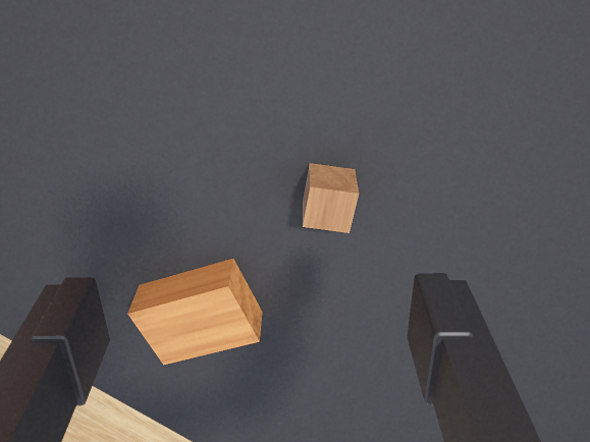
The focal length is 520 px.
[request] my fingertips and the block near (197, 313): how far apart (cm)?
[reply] Something like 11.2 cm.
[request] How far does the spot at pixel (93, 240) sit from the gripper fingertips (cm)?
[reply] Something like 13.8 cm.
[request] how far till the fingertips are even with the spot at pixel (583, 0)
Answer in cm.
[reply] Approximately 8.8 cm.
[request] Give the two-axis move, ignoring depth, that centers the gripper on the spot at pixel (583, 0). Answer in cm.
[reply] 11.5 cm right and 6.6 cm up in the tool frame.
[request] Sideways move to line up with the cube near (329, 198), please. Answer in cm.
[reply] It comes to 2.6 cm right.
